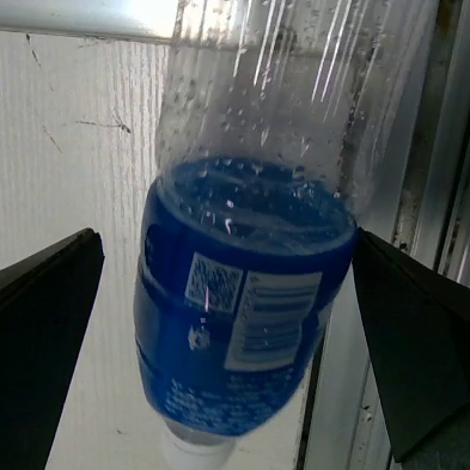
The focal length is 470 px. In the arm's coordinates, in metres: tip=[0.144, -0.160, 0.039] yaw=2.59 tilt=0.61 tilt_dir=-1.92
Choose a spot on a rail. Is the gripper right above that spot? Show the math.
Rail: pixel (6, 10)
Going straight down, the gripper lands at: (226, 242)
Gap right in the picture ~ -0.089 m
Gap up in the picture ~ 0.073 m
Picture right, in the arm's axes = (cos(yaw), sin(yaw)) = (cos(2.59), sin(2.59)) = (-0.852, 0.524)
Picture up, in the arm's axes = (-sin(yaw), cos(yaw)) = (-0.524, -0.852)
Move = gap right * picture right + gap up * picture up = -0.089 * (-0.852, 0.524) + 0.073 * (-0.524, -0.852) = (0.038, -0.109) m
New position = tip + move = (0.144, -0.160) + (0.038, -0.109) = (0.182, -0.269) m
Distance to move = sqrt(0.038**2 + (-0.109)**2) = 0.115 m
Lined up (within 0.02 m)? 0.115 >= 0.02, so no
